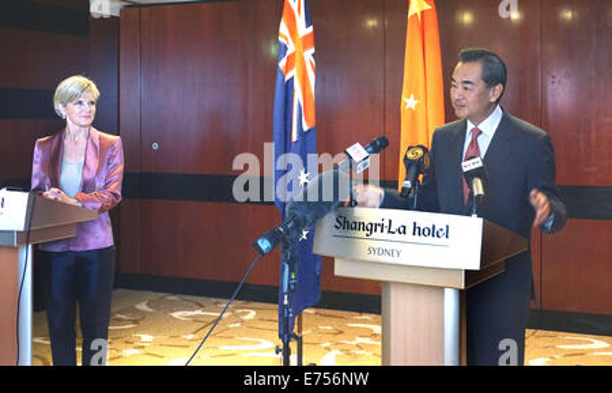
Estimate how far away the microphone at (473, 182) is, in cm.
239.6
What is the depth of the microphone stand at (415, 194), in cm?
264.6
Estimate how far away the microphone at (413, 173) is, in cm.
253.9
